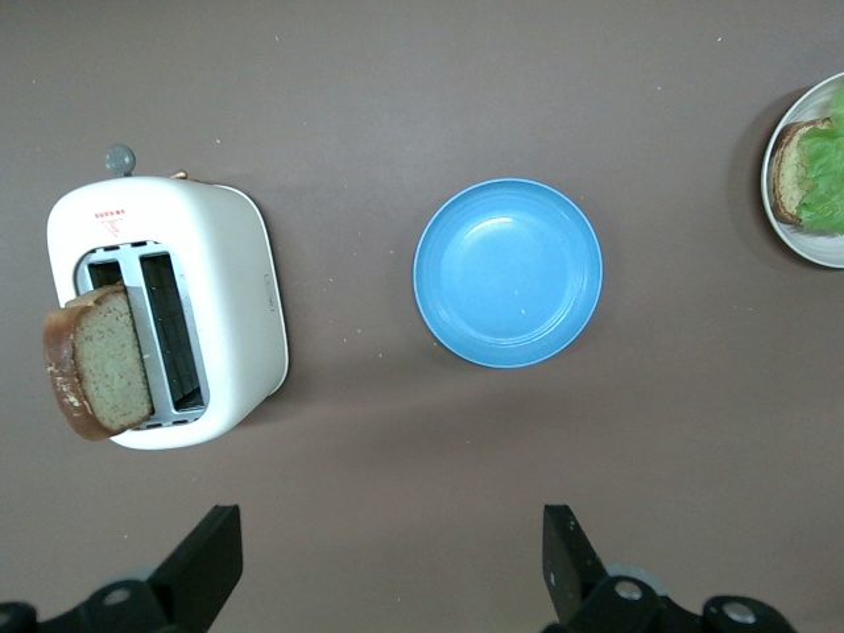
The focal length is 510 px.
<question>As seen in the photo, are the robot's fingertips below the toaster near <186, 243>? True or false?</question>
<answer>True.</answer>
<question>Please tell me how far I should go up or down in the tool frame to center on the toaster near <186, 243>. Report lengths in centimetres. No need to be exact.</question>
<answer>up 10</answer>
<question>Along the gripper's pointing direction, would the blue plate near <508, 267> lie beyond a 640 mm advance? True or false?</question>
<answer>False.</answer>
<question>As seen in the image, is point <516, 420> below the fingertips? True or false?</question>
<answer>False.</answer>
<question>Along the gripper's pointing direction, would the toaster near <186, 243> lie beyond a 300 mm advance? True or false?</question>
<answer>False.</answer>
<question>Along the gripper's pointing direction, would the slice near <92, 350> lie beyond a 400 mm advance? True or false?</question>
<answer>False.</answer>
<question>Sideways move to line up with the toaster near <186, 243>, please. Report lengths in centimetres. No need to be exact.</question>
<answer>left 18</answer>
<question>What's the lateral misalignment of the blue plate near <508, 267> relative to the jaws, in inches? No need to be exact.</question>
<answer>right 4</answer>
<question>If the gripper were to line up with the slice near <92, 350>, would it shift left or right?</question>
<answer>left</answer>
